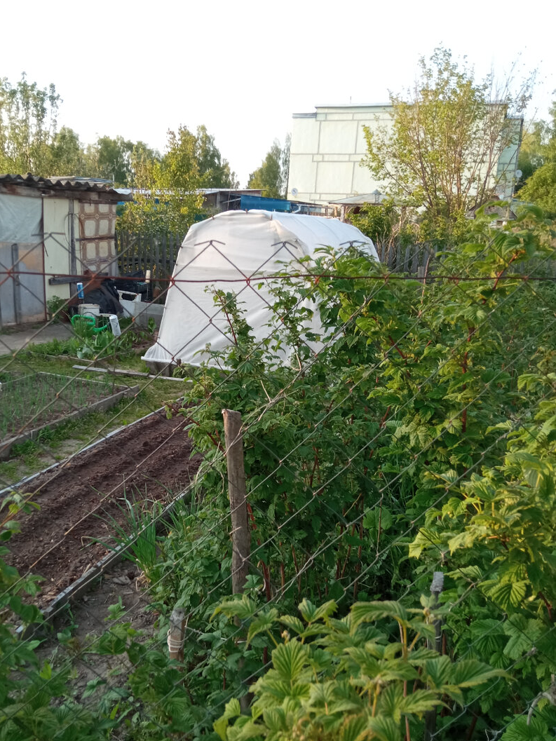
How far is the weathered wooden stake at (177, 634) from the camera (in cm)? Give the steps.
Edges: (178, 607), (174, 660)
Actual size ≈ 17.0 cm
Size in the image = √((178 - 174)² + (660 - 607)²) = 53 px
Focal length ≈ 630 px
Distance = focal length · actual size / size in the image = 630 · 17.0 / 53 = 202.1 cm
